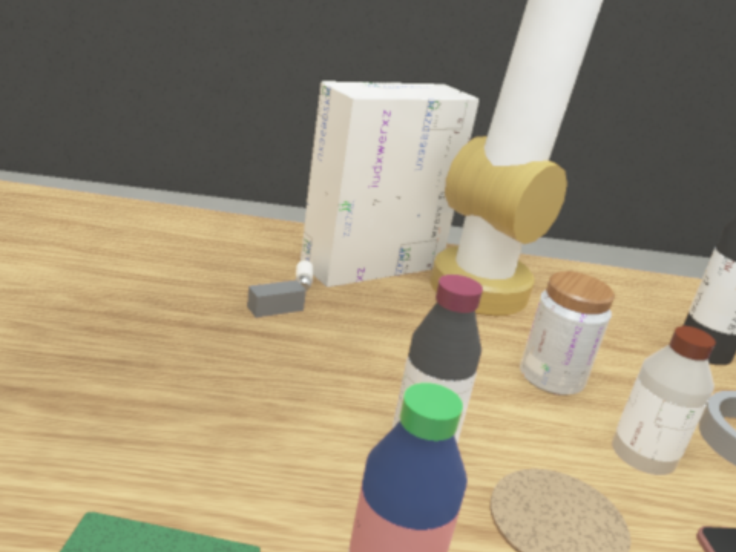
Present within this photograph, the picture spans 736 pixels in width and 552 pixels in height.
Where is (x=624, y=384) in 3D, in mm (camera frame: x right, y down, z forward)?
(251, 106, 676)

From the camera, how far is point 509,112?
2.292 feet

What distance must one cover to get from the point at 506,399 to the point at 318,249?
0.269 meters

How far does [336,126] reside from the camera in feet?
2.304

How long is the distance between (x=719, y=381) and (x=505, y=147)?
32.5 centimetres

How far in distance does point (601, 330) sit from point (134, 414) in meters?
0.396

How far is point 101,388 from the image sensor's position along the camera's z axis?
1.807ft

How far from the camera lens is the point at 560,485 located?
1.717 ft

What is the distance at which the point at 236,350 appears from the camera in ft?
2.058

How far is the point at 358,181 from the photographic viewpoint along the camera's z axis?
72.0 cm

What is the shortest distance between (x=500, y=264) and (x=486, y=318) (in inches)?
2.37

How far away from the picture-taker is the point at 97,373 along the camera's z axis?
567 mm

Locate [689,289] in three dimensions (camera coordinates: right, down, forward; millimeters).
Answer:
(423, 17, 914)

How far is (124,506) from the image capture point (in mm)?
448

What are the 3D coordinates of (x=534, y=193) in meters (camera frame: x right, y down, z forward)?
(0.168, -0.083, 0.704)

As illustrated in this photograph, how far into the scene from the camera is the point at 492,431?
57.7cm

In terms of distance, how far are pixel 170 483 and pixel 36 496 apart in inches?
3.27
